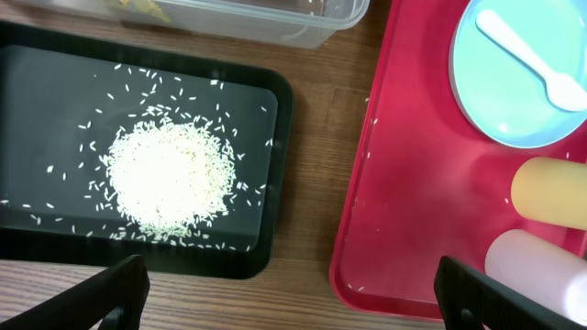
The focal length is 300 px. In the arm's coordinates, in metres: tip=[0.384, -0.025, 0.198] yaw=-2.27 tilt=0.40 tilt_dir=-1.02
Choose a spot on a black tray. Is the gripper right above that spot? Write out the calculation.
Black tray: pixel (60, 77)
Spot straight below the gripper: (265, 183)
Offset right in the picture ≈ -0.183 m
Offset up in the picture ≈ 0.097 m
Picture right, in the arm's axes = (cos(yaw), sin(yaw)) = (cos(-2.27), sin(-2.27)) = (-0.644, -0.765)
Picture up, in the arm's axes = (-sin(yaw), cos(yaw)) = (0.765, -0.644)
Move = offset right * picture right + offset up * picture up = -0.183 * (-0.644, -0.765) + 0.097 * (0.765, -0.644) = (0.192, 0.078) m
Target = tip + move = (0.384, -0.025) + (0.192, 0.078) = (0.576, 0.053) m
Length of the move = sqrt(0.192^2 + 0.078^2) = 0.207 m
Lined up (within 0.02 m)? 0.207 >= 0.02, so no
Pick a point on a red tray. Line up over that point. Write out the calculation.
Red tray: pixel (428, 210)
Spot straight below the gripper: (265, 183)
Offset right in the picture ≈ 0.180 m
Offset up in the picture ≈ -0.032 m
Picture right, in the arm's axes = (cos(yaw), sin(yaw)) = (cos(-2.27), sin(-2.27)) = (-0.644, -0.765)
Picture up, in the arm's axes = (-sin(yaw), cos(yaw)) = (0.765, -0.644)
Move = offset right * picture right + offset up * picture up = 0.180 * (-0.644, -0.765) + (-0.032) * (0.765, -0.644) = (-0.140, -0.117) m
Target = tip + move = (0.384, -0.025) + (-0.140, -0.117) = (0.244, -0.142) m
Length of the move = sqrt((-0.140)^2 + (-0.117)^2) = 0.182 m
Lined up to begin with (within 0.02 m)? 0.182 >= 0.02, so no
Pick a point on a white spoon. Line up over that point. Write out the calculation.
White spoon: pixel (565, 92)
Spot straight below the gripper: (265, 183)
Offset right in the picture ≈ 0.327 m
Offset up in the picture ≈ 0.100 m
Picture right, in the arm's axes = (cos(yaw), sin(yaw)) = (cos(-2.27), sin(-2.27)) = (-0.644, -0.765)
Picture up, in the arm's axes = (-sin(yaw), cos(yaw)) = (0.765, -0.644)
Move = offset right * picture right + offset up * picture up = 0.327 * (-0.644, -0.765) + 0.100 * (0.765, -0.644) = (-0.134, -0.315) m
Target = tip + move = (0.384, -0.025) + (-0.134, -0.315) = (0.250, -0.340) m
Length of the move = sqrt((-0.134)^2 + (-0.315)^2) = 0.342 m
Lined up to begin with (within 0.02 m)? 0.342 >= 0.02, so no
